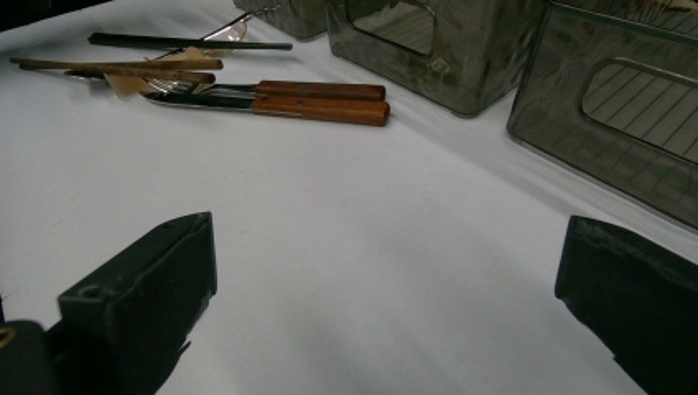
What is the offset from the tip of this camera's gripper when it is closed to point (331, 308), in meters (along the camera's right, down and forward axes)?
(-0.016, 0.042, 0.042)

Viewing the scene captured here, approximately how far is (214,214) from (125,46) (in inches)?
10.96

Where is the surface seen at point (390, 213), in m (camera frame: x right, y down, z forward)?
(0.022, 0.008, 0.187)

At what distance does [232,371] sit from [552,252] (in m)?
0.147

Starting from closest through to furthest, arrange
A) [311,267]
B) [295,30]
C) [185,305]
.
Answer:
[185,305] < [311,267] < [295,30]

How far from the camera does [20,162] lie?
248mm

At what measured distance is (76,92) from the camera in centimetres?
30.8

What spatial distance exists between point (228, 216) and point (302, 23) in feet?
0.691

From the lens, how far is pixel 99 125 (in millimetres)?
269

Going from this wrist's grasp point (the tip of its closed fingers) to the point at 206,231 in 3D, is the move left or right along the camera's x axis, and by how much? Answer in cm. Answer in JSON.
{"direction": "left", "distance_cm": 3.9}

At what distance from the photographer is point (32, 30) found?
420mm

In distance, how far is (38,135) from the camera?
10.56 inches

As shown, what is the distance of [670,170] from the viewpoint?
16.0cm

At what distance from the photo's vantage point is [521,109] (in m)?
0.200

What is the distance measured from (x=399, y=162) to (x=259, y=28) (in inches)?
9.63

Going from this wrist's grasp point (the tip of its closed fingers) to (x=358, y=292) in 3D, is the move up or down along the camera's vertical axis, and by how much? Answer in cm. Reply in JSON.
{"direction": "down", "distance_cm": 3.5}

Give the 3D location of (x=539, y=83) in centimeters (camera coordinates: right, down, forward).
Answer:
(9.8, -5.9, 18.3)

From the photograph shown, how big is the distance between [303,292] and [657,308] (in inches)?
4.97

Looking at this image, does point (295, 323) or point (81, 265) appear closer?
point (295, 323)

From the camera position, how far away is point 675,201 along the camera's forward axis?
0.164 m

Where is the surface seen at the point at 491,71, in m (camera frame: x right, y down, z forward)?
(0.086, -0.076, 0.215)

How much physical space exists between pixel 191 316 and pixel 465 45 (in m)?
0.199

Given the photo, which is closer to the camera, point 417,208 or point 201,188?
point 417,208

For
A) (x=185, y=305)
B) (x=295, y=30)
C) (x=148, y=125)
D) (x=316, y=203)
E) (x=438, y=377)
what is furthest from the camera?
(x=295, y=30)

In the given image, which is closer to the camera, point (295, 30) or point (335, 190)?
point (335, 190)

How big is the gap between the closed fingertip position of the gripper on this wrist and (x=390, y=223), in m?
0.071

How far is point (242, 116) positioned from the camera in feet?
0.852
